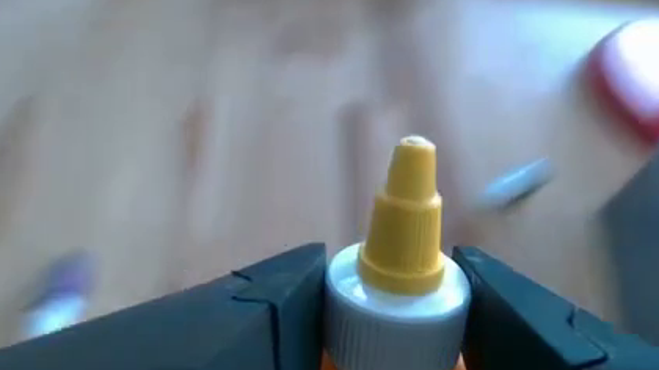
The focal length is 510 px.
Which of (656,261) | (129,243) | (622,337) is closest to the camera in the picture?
(622,337)

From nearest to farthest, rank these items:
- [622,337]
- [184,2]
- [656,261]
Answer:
[622,337] → [656,261] → [184,2]

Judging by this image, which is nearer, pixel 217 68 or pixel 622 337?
pixel 622 337

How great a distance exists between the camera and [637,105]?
395 mm

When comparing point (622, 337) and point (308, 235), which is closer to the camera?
point (622, 337)

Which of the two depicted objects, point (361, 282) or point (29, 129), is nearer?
point (361, 282)

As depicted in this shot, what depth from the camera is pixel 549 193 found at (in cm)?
35.3

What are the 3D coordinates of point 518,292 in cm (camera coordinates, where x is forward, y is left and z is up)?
(7.9, -3.0, -1.7)

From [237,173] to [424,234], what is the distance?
23.5 cm

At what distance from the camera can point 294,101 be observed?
35.0cm

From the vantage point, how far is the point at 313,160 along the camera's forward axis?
0.33 m

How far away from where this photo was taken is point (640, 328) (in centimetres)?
30.6

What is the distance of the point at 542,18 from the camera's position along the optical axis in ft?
1.52

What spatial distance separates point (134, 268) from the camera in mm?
267

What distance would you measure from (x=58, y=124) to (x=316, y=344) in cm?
27.4

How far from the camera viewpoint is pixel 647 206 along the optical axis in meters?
0.36

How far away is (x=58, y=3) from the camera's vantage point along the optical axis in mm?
353

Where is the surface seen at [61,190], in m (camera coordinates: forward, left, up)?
(0.282, 0.146, -0.003)

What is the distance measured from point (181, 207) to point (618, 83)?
0.35 metres

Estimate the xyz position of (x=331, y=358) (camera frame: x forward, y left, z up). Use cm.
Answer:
(9.3, -0.1, -3.1)

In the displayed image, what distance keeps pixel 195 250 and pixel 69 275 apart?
6.1 centimetres

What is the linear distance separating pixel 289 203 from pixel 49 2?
22.1 cm

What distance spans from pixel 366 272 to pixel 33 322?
0.20 metres
